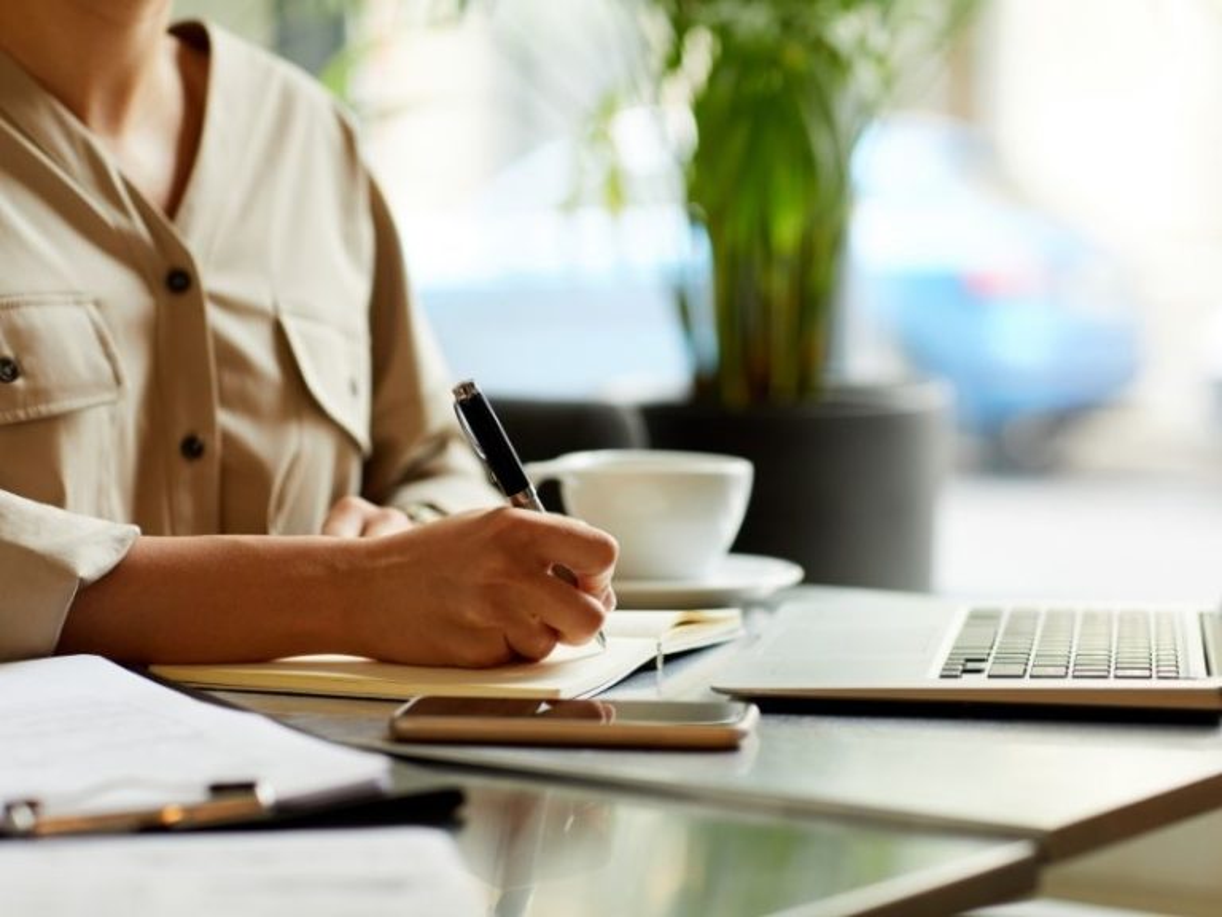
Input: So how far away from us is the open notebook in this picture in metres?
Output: 1.29 metres
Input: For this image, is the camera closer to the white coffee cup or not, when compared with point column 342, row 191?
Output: Yes
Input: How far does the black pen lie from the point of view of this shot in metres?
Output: 1.37 metres
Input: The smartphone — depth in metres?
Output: 1.20 metres
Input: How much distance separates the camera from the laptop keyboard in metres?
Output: 1.35 metres
